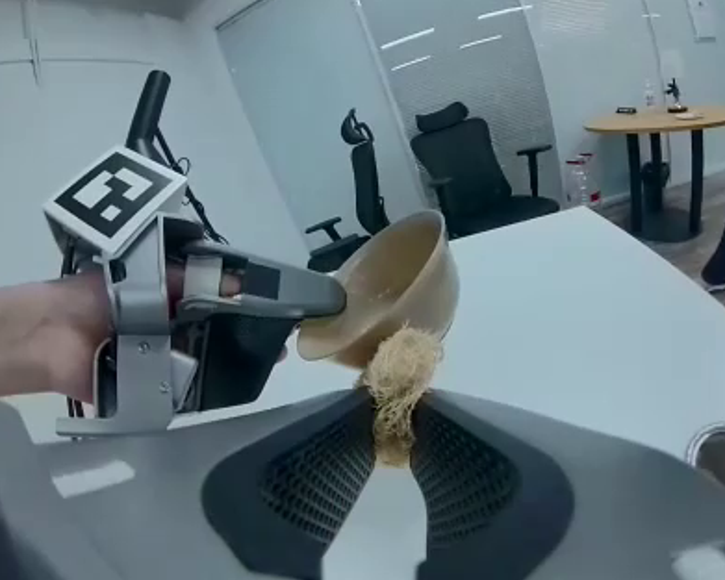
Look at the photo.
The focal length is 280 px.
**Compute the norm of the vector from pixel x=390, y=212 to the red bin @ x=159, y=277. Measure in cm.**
Can't see any red bin.

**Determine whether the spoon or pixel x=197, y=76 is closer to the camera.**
Not in frame.

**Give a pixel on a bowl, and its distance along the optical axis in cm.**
x=390, y=284, 21.1 centimetres

